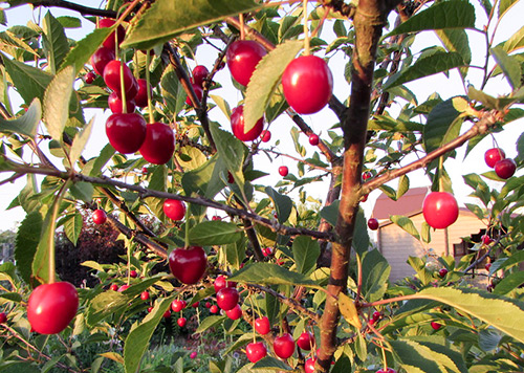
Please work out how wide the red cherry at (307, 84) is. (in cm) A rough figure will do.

~2 cm

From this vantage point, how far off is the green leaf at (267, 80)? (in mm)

~171 mm

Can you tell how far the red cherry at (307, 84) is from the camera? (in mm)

~184 mm

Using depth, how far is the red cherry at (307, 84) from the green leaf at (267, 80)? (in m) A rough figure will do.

~0.02 m

